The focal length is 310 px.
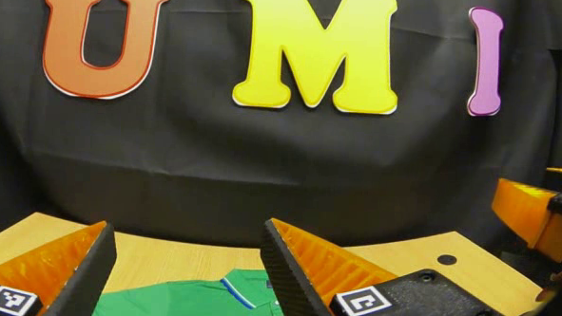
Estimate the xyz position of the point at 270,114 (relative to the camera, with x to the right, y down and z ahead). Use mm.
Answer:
(-20, -97, 595)

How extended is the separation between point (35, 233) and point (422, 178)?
869 millimetres

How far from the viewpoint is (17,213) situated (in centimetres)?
56.1

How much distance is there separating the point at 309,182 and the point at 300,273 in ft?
1.694

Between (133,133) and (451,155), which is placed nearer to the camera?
(133,133)

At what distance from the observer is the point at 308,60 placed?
0.599 meters

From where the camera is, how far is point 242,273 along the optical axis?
0.516 meters

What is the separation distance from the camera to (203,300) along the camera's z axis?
0.427 m

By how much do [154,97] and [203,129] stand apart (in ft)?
0.418

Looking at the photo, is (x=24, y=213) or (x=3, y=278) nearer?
(x=3, y=278)

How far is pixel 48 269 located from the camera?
8.5 centimetres

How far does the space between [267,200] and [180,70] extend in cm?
35.1

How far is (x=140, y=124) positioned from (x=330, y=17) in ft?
1.619

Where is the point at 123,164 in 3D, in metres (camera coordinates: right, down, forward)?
(-0.311, 0.025, 0.552)

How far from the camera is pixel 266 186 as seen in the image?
609 millimetres

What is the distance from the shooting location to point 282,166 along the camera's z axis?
60.9 cm

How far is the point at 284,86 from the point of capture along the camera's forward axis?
0.597 meters

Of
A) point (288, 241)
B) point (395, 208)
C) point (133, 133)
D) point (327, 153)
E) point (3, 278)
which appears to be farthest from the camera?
point (395, 208)

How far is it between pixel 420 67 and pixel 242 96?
43.9 cm

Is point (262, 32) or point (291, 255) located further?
point (262, 32)

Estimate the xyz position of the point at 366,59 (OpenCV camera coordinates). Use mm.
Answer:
(199, -231, 622)

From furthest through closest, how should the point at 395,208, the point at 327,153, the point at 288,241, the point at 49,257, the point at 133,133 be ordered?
the point at 395,208 → the point at 327,153 → the point at 133,133 → the point at 288,241 → the point at 49,257

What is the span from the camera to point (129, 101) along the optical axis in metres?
0.550
